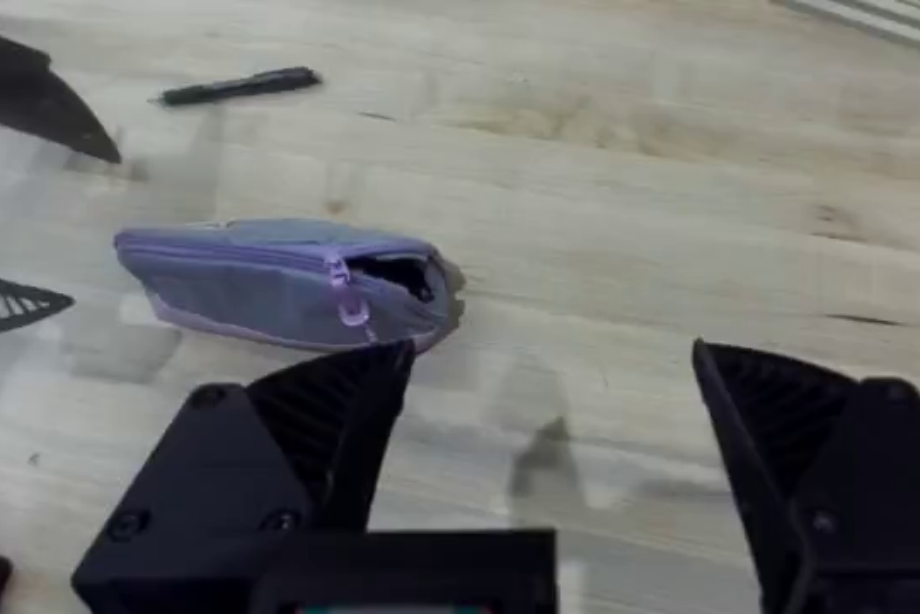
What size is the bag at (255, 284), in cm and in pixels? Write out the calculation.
Actual size ≈ 21.9 cm
Endpoints: (142, 284), (462, 284)
Apparent size = 462 - 142 = 320 px
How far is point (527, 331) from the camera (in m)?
0.457
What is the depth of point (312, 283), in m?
0.379
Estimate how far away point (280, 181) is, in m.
0.502
